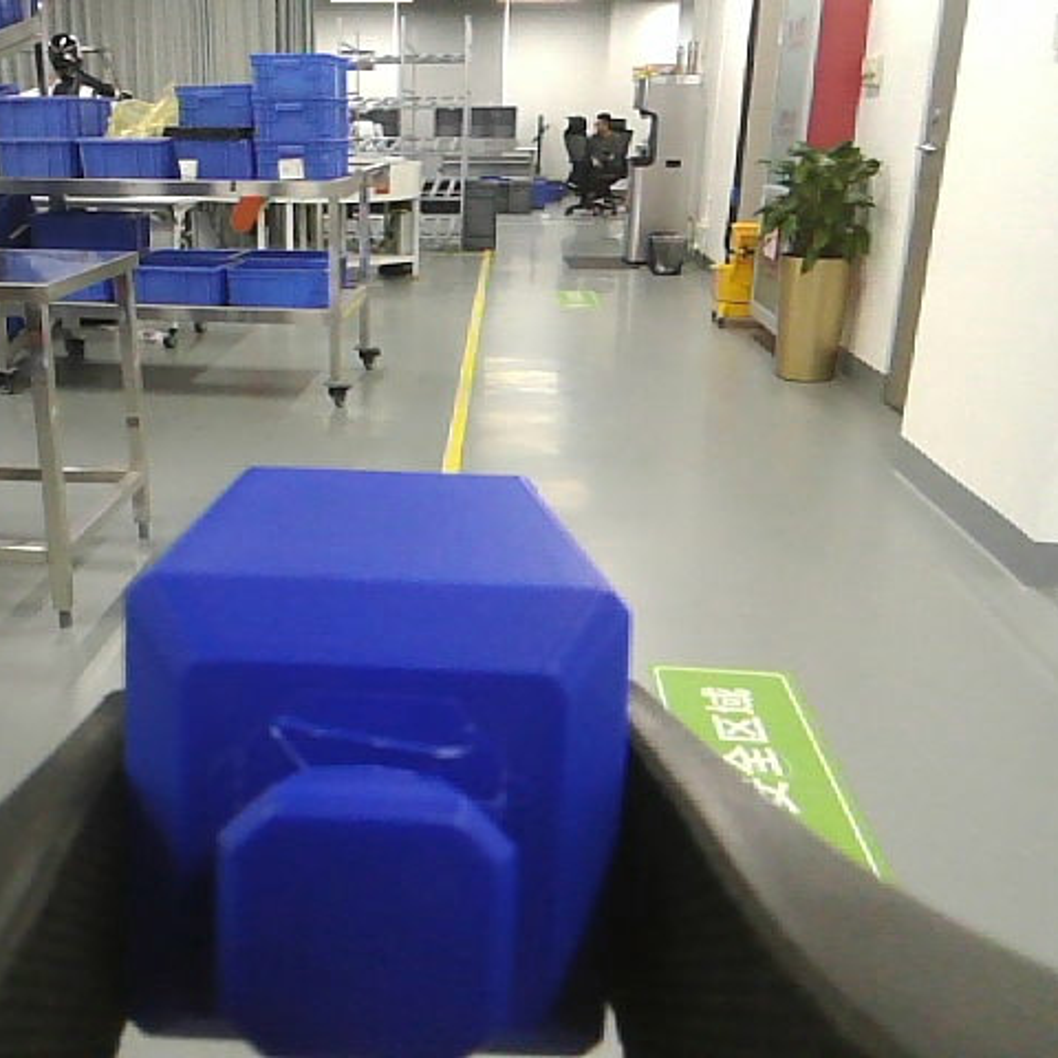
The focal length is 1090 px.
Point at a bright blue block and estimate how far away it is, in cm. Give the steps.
Location: (417, 622)
Endpoints: (128, 745), (625, 762)
Apparent size = √((625 - 128)² + (762 - 745)²) = 497 px
Actual size ≈ 4.5 cm
Depth = focal length · actual size / apparent size = 1090 · 4.5 / 497 = 9.9 cm
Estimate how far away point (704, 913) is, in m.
0.083
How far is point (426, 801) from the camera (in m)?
0.084
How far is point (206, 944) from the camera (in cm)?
9.5
